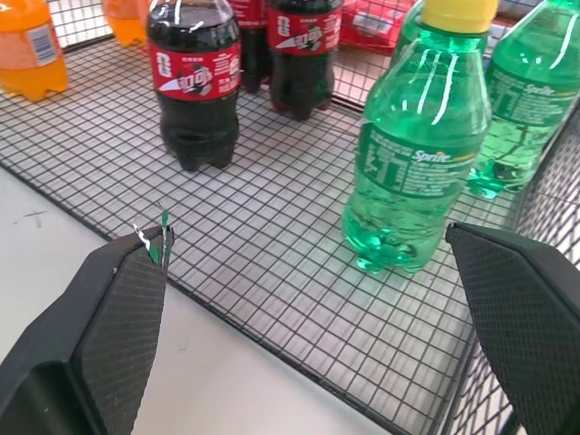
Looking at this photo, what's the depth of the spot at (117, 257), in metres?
0.074 metres
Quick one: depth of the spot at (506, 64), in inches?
10.5 inches
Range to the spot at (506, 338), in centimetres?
8.0 centimetres
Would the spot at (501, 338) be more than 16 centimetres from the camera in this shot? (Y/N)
N
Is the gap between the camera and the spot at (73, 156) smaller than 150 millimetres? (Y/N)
N
